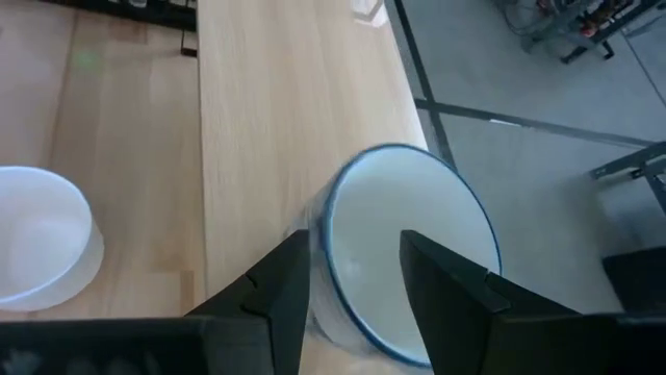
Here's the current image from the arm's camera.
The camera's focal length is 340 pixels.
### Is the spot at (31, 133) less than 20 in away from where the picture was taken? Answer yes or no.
Yes

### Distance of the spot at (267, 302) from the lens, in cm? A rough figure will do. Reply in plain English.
The camera sees the spot at (267, 302) at a depth of 6 cm.

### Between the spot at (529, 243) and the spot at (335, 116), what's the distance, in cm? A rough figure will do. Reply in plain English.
The 3D distance between the spot at (529, 243) and the spot at (335, 116) comes to 193 cm.

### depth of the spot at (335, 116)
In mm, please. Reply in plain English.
The range from the camera to the spot at (335, 116) is 277 mm.

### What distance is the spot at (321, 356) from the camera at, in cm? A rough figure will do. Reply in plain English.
Along the camera's viewing axis, the spot at (321, 356) is 20 cm out.

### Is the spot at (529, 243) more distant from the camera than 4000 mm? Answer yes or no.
No

